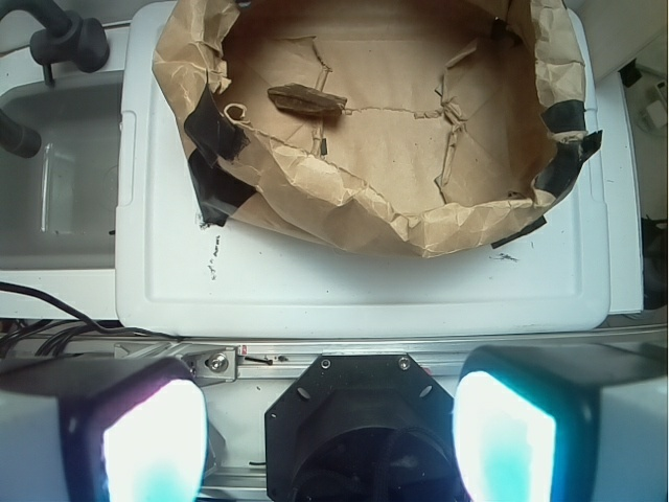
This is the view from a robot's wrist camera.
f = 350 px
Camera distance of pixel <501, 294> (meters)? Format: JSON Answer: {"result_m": 0.265}
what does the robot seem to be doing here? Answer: it seems to be reaching toward an open paper bag, maybe to pick something out of it.
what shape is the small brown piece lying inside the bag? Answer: long and narrow, a bit jagged
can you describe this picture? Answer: a gripper with two glowing fingertips is over a white surface with an open brown paper bag patched with black tape, next to a grey sink.
